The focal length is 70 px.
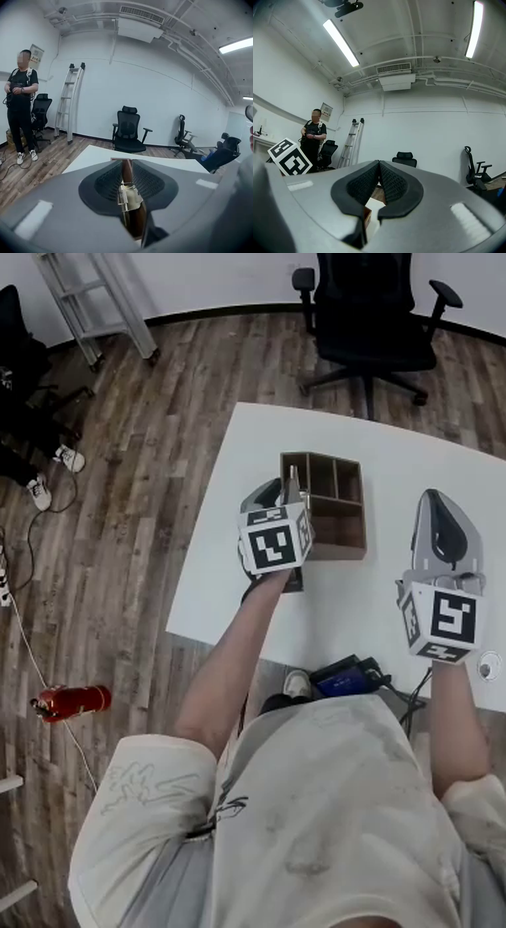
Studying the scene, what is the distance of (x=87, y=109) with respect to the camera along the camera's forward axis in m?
6.816

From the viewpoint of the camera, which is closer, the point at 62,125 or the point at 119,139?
the point at 119,139

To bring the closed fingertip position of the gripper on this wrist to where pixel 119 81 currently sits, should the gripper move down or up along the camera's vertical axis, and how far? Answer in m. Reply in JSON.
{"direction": "up", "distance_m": 4.226}

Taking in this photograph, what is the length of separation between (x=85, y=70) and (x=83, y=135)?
6.501 metres

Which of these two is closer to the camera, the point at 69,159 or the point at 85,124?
the point at 69,159

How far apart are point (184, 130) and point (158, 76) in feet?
22.693

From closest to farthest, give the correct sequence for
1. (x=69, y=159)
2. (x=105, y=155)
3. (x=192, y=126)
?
(x=105, y=155), (x=69, y=159), (x=192, y=126)

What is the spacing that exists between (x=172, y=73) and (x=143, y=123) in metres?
6.518

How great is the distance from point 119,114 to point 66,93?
20.231 ft

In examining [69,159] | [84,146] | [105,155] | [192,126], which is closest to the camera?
[105,155]

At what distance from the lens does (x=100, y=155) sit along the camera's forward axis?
1.603 metres

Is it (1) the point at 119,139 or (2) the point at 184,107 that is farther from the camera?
(2) the point at 184,107

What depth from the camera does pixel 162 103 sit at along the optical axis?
7203mm

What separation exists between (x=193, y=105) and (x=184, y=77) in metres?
3.594

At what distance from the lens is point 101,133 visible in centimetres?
747.6

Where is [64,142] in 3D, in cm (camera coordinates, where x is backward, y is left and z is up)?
(-557.7, 552.5, -136.7)

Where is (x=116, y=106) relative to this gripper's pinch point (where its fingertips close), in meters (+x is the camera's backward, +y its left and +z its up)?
(-6.845, 0.971, 1.951)

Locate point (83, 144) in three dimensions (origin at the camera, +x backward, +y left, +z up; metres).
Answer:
(-6.042, 3.815, -1.581)

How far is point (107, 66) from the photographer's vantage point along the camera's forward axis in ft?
19.517

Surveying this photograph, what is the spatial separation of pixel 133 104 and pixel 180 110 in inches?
222.80

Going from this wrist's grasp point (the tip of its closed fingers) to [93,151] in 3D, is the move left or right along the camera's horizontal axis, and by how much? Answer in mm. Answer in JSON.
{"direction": "left", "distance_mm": 796}

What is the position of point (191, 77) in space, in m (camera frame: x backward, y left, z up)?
(-6.553, -7.948, 6.189)

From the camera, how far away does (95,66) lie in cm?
582.4

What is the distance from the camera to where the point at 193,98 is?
284.41 inches

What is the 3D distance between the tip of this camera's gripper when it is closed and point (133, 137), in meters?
5.124

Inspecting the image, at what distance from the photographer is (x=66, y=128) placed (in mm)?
6584

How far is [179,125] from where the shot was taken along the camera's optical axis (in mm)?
7933
